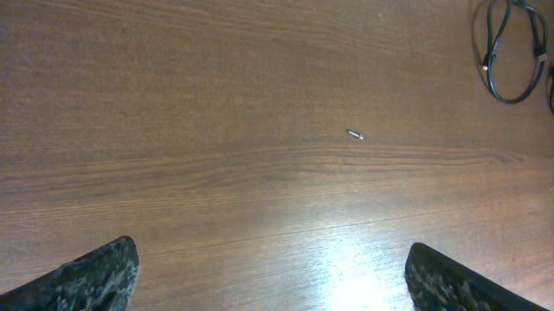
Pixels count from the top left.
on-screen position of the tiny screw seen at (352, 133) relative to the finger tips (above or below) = above
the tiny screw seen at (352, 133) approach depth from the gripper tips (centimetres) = 27.9
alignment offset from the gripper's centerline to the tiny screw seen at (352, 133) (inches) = right 3.9 and down 2.6
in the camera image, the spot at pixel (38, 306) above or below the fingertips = below
